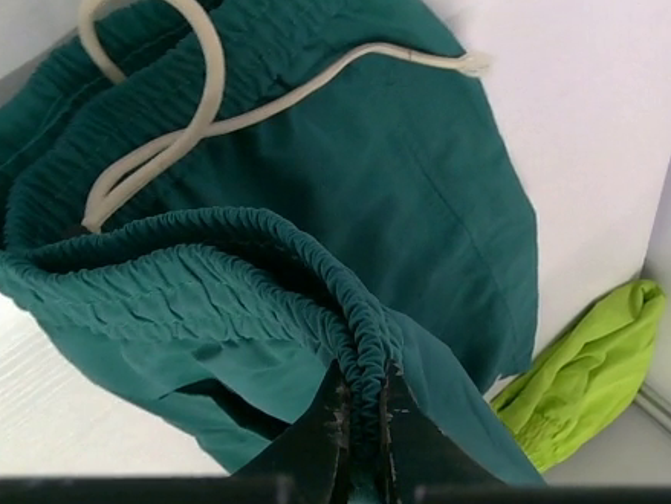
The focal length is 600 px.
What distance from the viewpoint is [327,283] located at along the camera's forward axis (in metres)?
0.146

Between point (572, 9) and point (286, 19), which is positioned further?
point (572, 9)

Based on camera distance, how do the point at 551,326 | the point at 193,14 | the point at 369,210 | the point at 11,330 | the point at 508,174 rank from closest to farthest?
1. the point at 193,14
2. the point at 11,330
3. the point at 369,210
4. the point at 508,174
5. the point at 551,326

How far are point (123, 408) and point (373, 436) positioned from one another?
276 millimetres

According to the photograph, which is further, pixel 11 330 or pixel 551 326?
pixel 551 326

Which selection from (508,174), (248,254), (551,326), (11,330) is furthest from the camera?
(551,326)

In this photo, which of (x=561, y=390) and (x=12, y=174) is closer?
(x=12, y=174)

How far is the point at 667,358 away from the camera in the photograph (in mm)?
794

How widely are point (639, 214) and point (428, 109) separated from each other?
39.2 centimetres

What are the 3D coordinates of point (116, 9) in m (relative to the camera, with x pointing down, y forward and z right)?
(-0.084, 0.216, -0.075)

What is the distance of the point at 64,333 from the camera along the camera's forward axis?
0.708ft

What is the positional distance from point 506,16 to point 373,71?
9.5 cm

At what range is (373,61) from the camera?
28.9cm

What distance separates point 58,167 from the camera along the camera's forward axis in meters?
0.218

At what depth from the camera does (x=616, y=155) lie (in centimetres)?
50.2

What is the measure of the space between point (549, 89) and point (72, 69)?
11.63 inches

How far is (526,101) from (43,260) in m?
0.306

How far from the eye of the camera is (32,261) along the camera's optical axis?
196 millimetres

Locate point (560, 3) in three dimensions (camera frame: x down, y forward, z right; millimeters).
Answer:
(-146, 349, 133)

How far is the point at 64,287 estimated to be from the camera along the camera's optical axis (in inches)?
7.41

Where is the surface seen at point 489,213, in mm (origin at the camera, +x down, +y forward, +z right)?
(-28, 396, 104)

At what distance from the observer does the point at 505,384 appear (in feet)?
2.164

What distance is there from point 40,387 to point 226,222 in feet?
0.596
